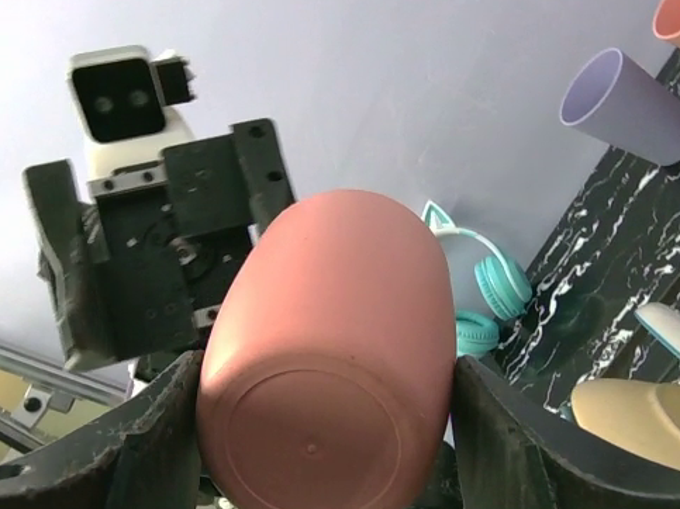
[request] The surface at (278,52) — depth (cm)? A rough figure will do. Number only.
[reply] 70
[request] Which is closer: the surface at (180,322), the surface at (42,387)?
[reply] surface at (180,322)
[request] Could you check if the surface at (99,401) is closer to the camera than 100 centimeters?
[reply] Yes.
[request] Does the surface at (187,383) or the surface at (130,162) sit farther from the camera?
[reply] surface at (130,162)
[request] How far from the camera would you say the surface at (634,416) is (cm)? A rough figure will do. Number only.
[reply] 28
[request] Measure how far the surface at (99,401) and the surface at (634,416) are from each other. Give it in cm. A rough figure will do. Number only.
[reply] 78
